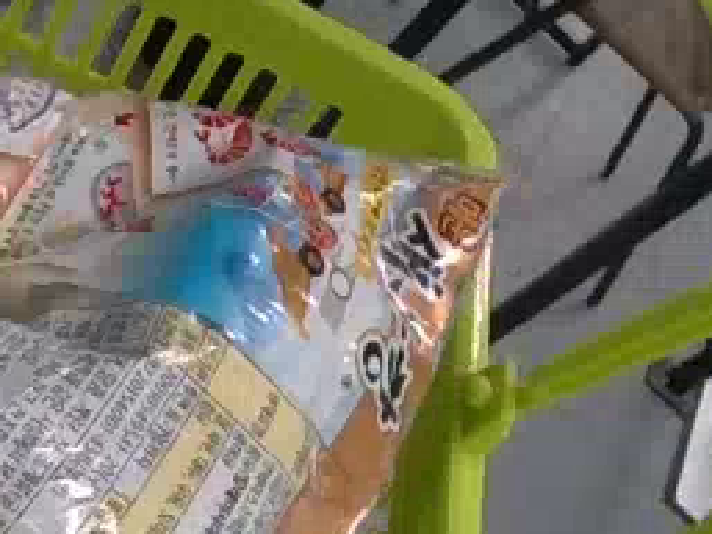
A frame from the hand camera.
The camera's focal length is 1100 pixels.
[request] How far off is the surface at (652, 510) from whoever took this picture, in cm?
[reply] The surface at (652, 510) sits about 178.2 cm away.
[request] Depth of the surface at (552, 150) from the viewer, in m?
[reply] It's roughly 2.117 m from the lens.
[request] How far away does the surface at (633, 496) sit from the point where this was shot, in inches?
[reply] Roughly 70.0 in from the viewpoint.
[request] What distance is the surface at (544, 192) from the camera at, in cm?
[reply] About 202.7 cm from the camera.
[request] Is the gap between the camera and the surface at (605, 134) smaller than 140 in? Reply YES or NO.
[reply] YES
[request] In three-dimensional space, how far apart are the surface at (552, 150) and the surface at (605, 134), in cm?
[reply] The distance is about 18.9 cm.
